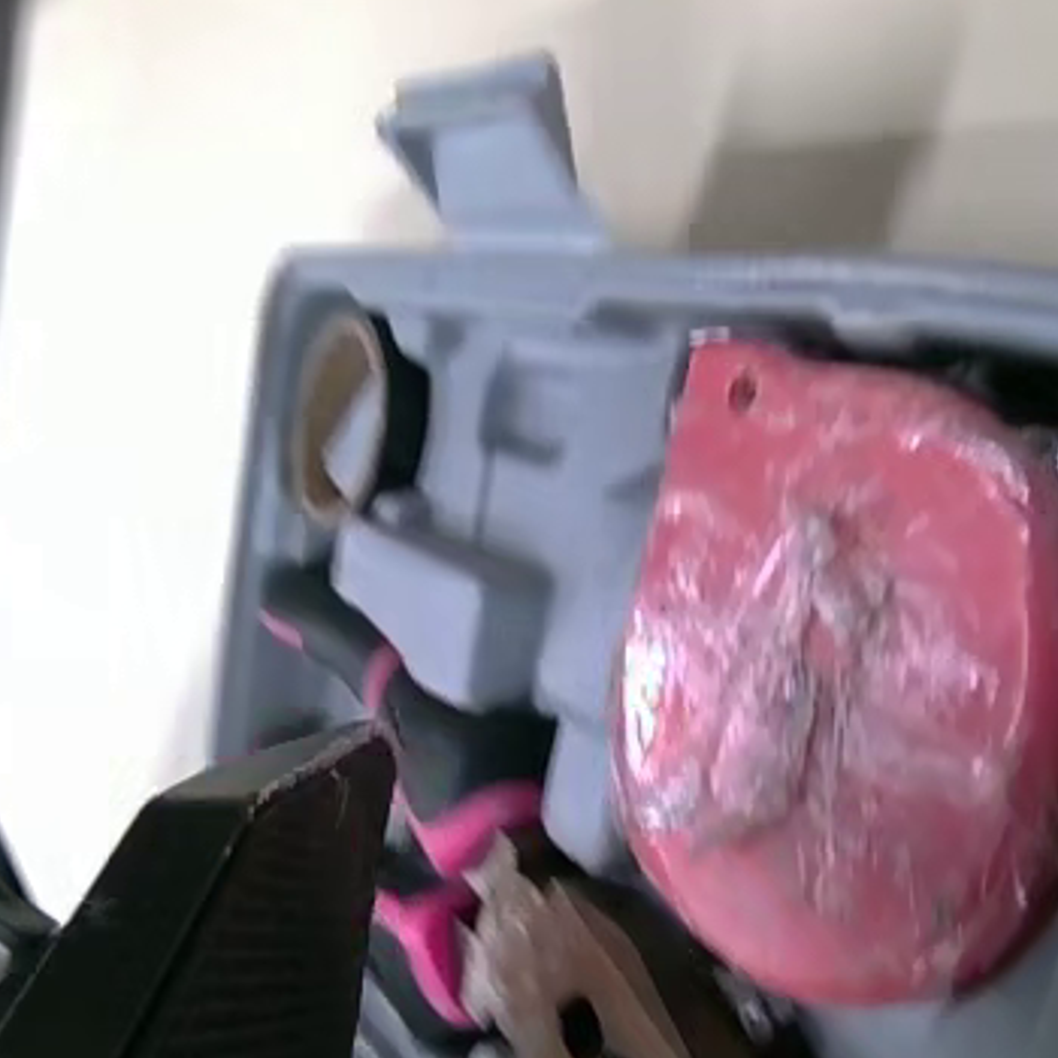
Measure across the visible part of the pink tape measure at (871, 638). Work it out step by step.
True size ≈ 5.2 cm
Opposite edges: (792, 999), (929, 379)
Size in the image = sqrt((929 - 792)^2 + (999 - 379)^2) = 635 px
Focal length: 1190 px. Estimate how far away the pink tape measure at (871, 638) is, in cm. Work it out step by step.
Depth = focal length * true size / size in the image = 1190 * 5.2 / 635 = 9.7 cm
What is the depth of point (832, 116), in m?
0.139
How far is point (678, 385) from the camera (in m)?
0.118
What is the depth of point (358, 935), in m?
0.092
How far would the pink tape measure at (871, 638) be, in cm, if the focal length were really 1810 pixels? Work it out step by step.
Depth = focal length * true size / size in the image = 1810 * 5.2 / 635 = 14.8 cm
